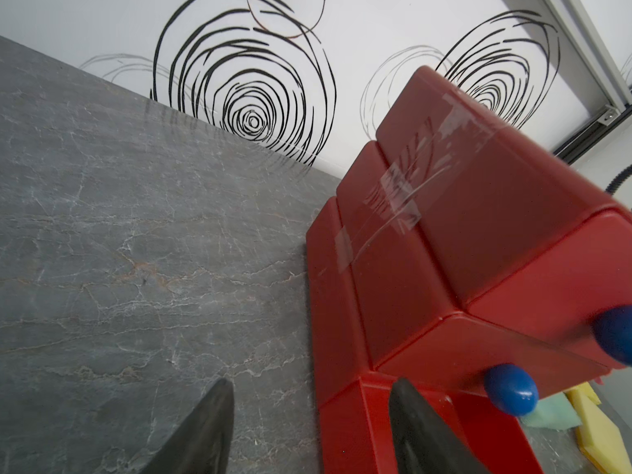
For the TCP to aim directly at the blue knob at (511, 389), the required in-plane correction is 133 millimetres to the right and 80 millimetres down.
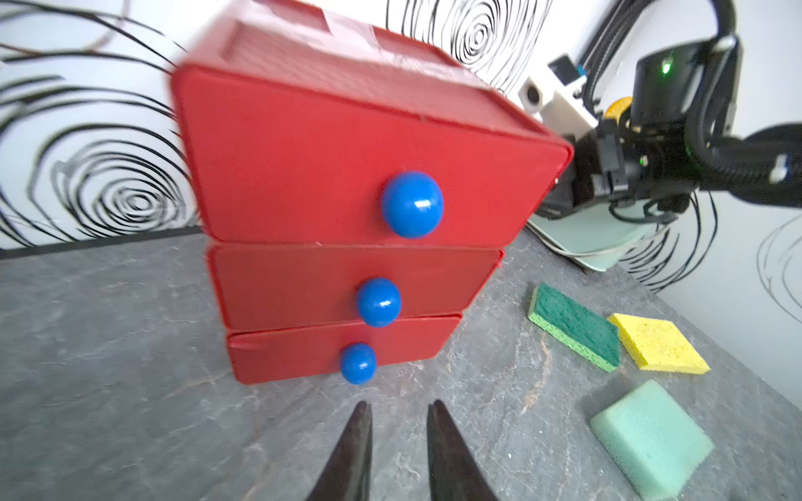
For the TCP to aim directly at the blue knob at (413, 195), the required in-plane correction is 7 millimetres to the right and 53 millimetres up.
